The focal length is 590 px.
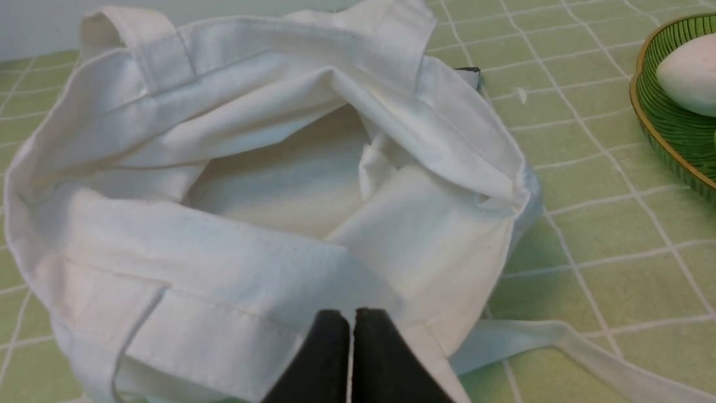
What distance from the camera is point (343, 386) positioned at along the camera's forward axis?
0.294ft

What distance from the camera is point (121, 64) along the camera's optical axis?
10.66 inches

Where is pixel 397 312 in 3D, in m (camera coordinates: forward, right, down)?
(0.258, 0.017, 0.048)

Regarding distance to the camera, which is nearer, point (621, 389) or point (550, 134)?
point (621, 389)

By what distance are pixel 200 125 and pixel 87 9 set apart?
0.30 meters

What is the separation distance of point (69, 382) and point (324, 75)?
0.622ft

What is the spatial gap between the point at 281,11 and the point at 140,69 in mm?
293

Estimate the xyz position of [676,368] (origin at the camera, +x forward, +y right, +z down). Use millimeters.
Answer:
(258, 135, 71)

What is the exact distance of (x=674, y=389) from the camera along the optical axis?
0.25 meters

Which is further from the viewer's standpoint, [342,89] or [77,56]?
[77,56]

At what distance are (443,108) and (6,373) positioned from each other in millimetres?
245

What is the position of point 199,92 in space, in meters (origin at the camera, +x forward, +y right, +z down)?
(0.288, -0.077, -0.053)

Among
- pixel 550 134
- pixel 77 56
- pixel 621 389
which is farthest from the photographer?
pixel 77 56

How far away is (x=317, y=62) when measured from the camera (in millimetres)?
287

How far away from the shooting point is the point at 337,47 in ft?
0.92

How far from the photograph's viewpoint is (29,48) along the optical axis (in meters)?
0.53

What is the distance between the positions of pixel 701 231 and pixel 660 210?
0.02 metres

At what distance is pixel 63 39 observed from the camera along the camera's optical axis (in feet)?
1.75

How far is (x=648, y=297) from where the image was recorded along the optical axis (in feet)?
0.94

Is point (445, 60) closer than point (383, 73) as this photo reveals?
No

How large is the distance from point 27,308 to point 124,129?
0.12 m

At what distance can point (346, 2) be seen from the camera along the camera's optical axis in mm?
542

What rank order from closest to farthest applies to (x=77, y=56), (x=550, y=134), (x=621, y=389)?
(x=621, y=389), (x=550, y=134), (x=77, y=56)
